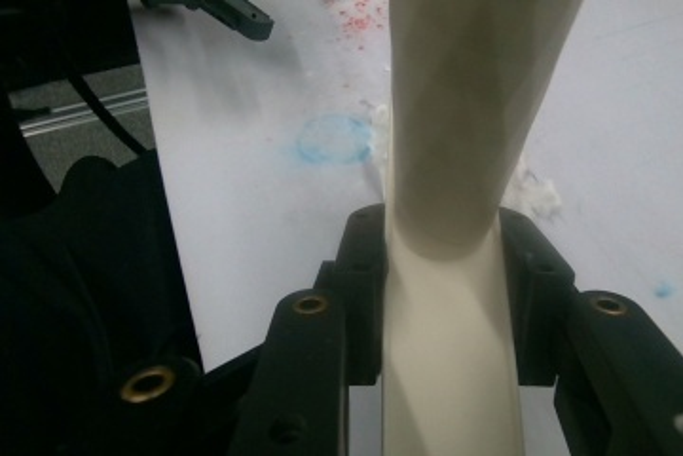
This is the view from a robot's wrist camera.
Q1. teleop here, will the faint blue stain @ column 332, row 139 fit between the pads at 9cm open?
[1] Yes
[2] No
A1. [1] Yes

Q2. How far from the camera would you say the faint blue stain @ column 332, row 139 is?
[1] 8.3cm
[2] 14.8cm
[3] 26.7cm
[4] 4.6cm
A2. [3] 26.7cm

